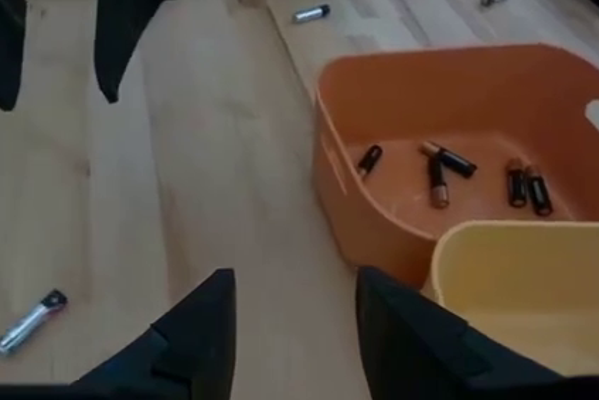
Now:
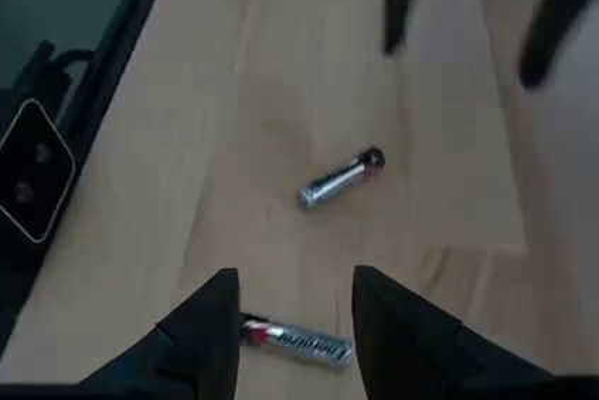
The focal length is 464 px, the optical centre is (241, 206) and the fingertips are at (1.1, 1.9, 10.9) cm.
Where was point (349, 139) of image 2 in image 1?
[41, 283]
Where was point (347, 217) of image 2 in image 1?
[38, 351]
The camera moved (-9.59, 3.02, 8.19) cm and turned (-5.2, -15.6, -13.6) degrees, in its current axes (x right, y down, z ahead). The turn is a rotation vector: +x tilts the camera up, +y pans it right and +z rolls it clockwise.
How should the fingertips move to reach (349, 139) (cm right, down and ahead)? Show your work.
Same point in image 1: (41, 283)
Lens distortion: small
Without the rotation = (41, 283) rotated by (5.2, 15.6, 13.6) degrees = (172, 205)
Shift in x = 172 - 349 = -177 px
Pixels from centre = 172 - 241 = -69 px
Depth = (focal length * move right - pixels from centre * move ahead) / shift = (464 * (-9.59) - (-69) * 8.19) / (-177) = (-4449.76 - (-565.11)) / (-177) = -3884.65 / (-177) = 21.9 cm
Right of the camera = (x - centre x) * depth / focal length = (349 - 241) * 21.9 / 464 = 5.1 cm
Down from the camera = (y - centre y) * depth / focal length = (139 - 206) * 21.9 / 464 = -3.2 cm
Offset = (right, down, depth) - fingertips = (5.1, -3.2, 21.9) - (1.1, 1.9, 10.9) = (4.0, -5.1, 11.0) cm
Between the fingers? no
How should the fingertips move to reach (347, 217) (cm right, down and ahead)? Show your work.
Same point in image 1: (38, 351)
Lens distortion: small
Without the rotation = (38, 351) rotated by (5.2, 15.6, 13.6) degrees = (157, 264)
Shift in x = 157 - 347 = -190 px
Pixels from centre = 157 - 241 = -84 px
Depth = (focal length * move right - pixels from centre * move ahead) / shift = (464 * (-9.59) - (-84) * 8.19) / (-190) = (-4449.76 - (-687.96)) / (-190) = -3761.8 / (-190) = 19.8 cm
Right of the camera = (x - centre x) * depth / focal length = (347 - 241) * 19.8 / 464 = 4.5 cm
Down from the camera = (y - centre y) * depth / focal length = (217 - 206) * 19.8 / 464 = 0.5 cm
Offset = (right, down, depth) - fingertips = (4.5, 0.5, 19.8) - (1.1, 1.9, 10.9) = (3.4, -1.4, 8.9) cm
Between the fingers? no
